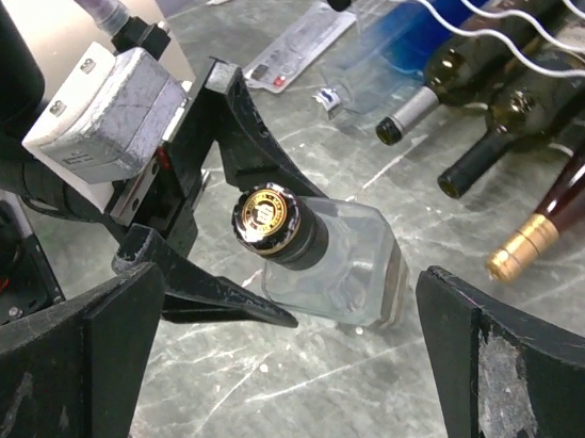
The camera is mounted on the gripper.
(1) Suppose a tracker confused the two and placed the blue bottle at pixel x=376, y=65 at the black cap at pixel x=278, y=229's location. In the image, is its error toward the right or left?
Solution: left
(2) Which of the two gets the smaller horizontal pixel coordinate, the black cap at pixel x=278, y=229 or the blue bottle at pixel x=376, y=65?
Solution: the black cap
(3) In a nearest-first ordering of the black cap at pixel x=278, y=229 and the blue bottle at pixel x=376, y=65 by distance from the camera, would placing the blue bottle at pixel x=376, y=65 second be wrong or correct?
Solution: correct
